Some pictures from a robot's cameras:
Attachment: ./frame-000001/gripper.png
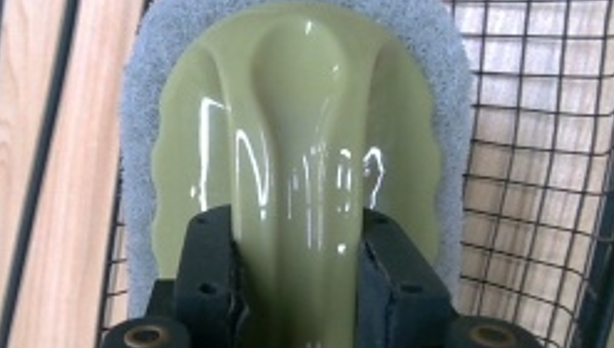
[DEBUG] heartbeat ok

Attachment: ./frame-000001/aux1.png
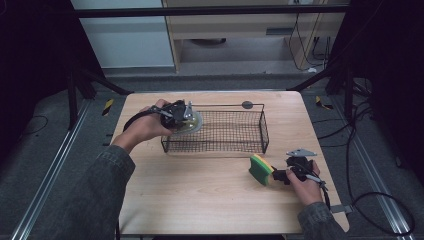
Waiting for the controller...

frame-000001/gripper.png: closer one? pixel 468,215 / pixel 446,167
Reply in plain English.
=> Pixel 446,167 is the nearer one.
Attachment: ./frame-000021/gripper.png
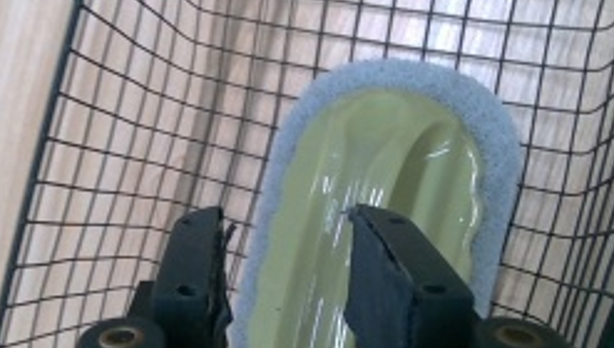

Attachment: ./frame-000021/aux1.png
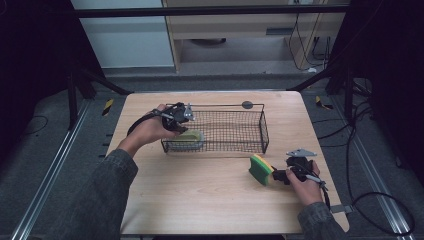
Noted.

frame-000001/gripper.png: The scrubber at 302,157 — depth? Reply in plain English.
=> The camera is 91 mm from the scrubber at 302,157.
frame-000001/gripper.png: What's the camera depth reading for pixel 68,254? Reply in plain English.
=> Depth: 297 mm.
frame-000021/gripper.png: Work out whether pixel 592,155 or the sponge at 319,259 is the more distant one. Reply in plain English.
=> My answer is pixel 592,155.
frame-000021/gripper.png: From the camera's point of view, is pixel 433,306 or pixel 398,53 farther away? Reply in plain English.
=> Looks like pixel 398,53.
